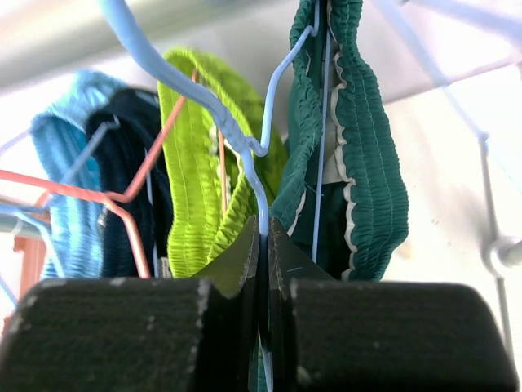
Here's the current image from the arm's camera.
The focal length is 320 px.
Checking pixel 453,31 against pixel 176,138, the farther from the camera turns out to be pixel 453,31.
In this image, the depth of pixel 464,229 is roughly 47.5 centimetres.
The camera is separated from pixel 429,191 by 51.4 centimetres.
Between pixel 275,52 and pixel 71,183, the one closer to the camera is pixel 71,183.
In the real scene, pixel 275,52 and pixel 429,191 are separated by 32.5 centimetres, point to point.
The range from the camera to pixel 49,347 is 3.6 centimetres.
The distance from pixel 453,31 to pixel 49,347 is 54.8 centimetres.
